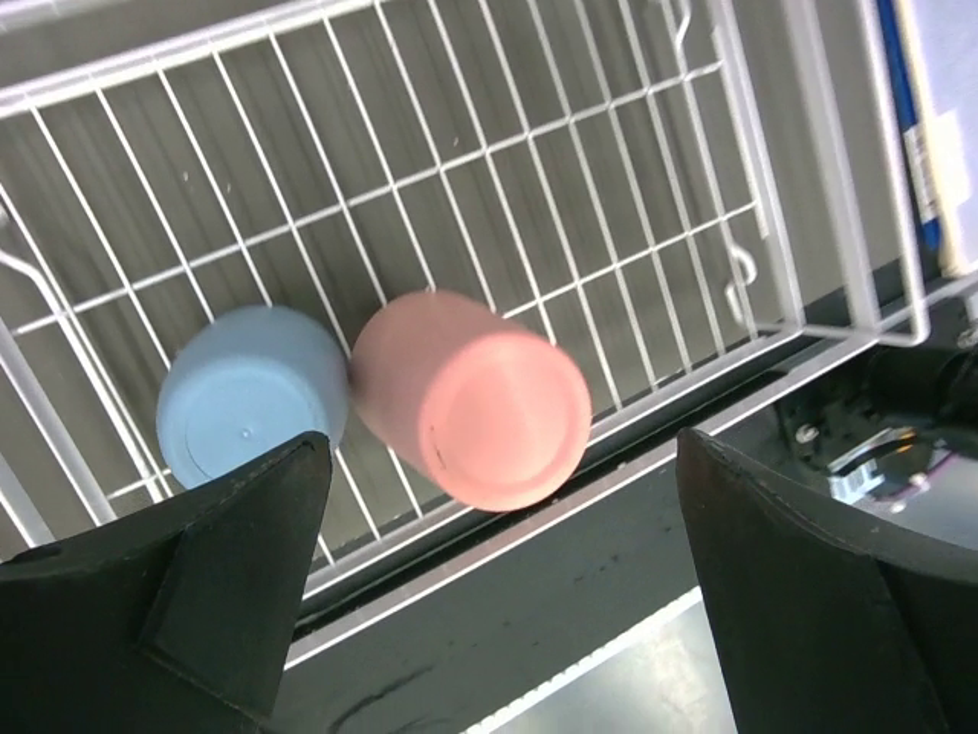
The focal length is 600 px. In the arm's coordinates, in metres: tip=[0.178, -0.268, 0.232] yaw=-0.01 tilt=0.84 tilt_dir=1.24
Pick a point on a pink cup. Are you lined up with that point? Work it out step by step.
Pink cup: at (480, 404)
Going straight down, the gripper lands at: (457, 417)
Offset right in the picture ≈ 0.008 m
Offset up in the picture ≈ 0.004 m
Picture right, in the arm's axes = (cos(yaw), sin(yaw)) = (cos(-0.01), sin(-0.01)) = (1.000, -0.010)
Picture up, in the arm's axes = (-sin(yaw), cos(yaw)) = (0.010, 1.000)
Move = offset right × picture right + offset up × picture up = 0.008 × (1.000, -0.010) + 0.004 × (0.010, 1.000) = (0.008, 0.004) m
Target = tip + move = (0.178, -0.268) + (0.008, 0.004) = (0.186, -0.264) m
Distance to move = √(0.008² + 0.004²) = 0.009 m
Lined up (within 0.02 m)? 0.009 < 0.02, so yes
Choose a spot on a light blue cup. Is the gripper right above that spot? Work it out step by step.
Light blue cup: at (260, 381)
Going straight down, the gripper lands at: (457, 417)
Offset right in the picture ≈ -0.060 m
Offset up in the picture ≈ 0.011 m
Picture right, in the arm's axes = (cos(yaw), sin(yaw)) = (cos(-0.01), sin(-0.01)) = (1.000, -0.010)
Picture up, in the arm's axes = (-sin(yaw), cos(yaw)) = (0.010, 1.000)
Move = offset right × picture right + offset up × picture up = -0.060 × (1.000, -0.010) + 0.011 × (0.010, 1.000) = (-0.060, 0.012) m
Target = tip + move = (0.178, -0.268) + (-0.060, 0.012) = (0.118, -0.256) m
Distance to move = √((-0.060)² + 0.012²) = 0.061 m
Lined up (within 0.02 m)? 0.061 ≥ 0.02, so no
